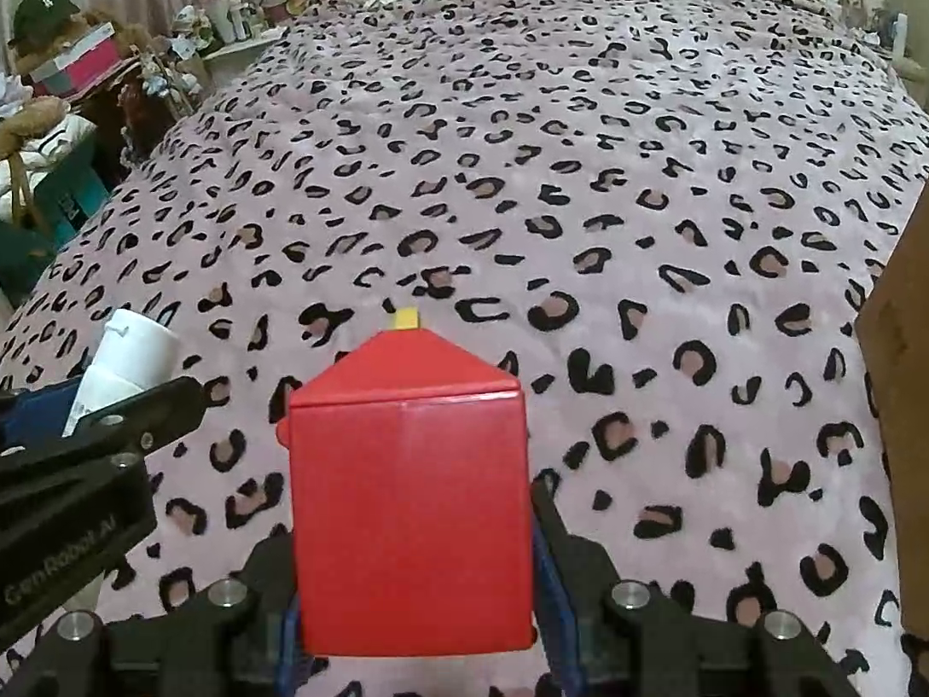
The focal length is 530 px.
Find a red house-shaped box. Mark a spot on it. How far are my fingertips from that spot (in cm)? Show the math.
Where the fingertips would meet: at (430, 498), depth: about 12.9 cm
Red house-shaped box: at (409, 499), depth: about 8.1 cm
Ahead = object depth - fingertip depth = 8.1 - 12.9 = -4.8 cm
Right of the fingertips: about -0.4 cm
Down from the fingertips: about -1.4 cm
Straight-line distance = sqrt(ahead^2 + right^2 + down^2) = sqrt((-4.8)^2 + (-0.4)^2 + (-1.4)^2) = 5.0 cm
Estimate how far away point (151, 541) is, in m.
0.328
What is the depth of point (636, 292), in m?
0.365
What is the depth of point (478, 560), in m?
0.078
